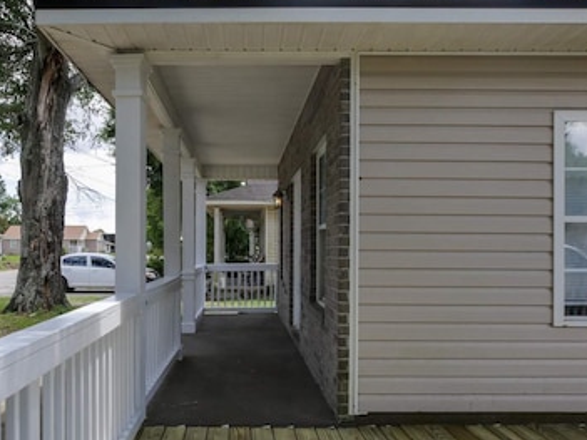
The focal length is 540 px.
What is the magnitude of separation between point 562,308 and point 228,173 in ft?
22.6

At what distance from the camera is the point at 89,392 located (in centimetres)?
240

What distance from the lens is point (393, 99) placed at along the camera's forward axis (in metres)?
3.80

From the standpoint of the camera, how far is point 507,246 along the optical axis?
377cm

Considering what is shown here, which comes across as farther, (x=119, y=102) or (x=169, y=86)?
(x=169, y=86)

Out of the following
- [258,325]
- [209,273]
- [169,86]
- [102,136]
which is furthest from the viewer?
[102,136]

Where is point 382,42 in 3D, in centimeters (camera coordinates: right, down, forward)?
(57, -114, 366)

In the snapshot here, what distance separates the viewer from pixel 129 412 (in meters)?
3.23

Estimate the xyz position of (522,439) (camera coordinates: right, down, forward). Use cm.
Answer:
(145, 139, 338)

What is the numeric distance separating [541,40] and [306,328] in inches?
128

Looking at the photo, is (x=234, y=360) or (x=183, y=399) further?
(x=234, y=360)

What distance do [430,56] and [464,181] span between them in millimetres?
879

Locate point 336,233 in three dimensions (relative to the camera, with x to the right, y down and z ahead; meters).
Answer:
(0.30, 0.10, 3.84)

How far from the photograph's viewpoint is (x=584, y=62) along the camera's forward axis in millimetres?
3846

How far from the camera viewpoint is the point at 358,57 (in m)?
3.78

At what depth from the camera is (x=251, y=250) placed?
17632 mm

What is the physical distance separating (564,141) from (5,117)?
10.6 meters

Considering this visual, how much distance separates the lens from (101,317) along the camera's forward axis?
251cm

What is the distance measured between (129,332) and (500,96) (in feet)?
9.55

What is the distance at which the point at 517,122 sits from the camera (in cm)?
381

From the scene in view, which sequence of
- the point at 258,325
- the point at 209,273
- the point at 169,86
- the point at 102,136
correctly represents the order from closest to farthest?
1. the point at 169,86
2. the point at 258,325
3. the point at 209,273
4. the point at 102,136

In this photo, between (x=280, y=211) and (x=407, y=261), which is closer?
(x=407, y=261)

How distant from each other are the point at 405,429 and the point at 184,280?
14.9 feet
